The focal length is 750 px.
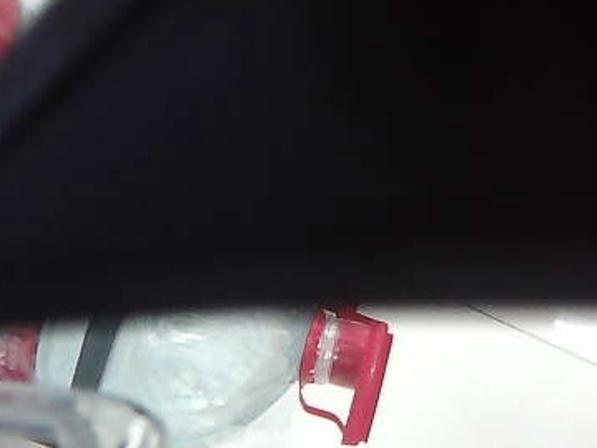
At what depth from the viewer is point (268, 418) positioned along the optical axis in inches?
28.05

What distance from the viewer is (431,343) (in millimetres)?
1088

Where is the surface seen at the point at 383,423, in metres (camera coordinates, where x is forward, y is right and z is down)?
(0.982, 0.106, 0.252)

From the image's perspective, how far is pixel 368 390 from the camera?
0.634 m

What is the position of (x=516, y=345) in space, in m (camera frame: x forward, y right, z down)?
(1.137, 0.314, 0.175)

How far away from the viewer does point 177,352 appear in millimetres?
622

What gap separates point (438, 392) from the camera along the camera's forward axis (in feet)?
3.413

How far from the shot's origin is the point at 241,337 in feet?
2.118

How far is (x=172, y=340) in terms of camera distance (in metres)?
0.624

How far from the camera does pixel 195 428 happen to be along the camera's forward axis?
63.4 cm

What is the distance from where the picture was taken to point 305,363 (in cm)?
69.5
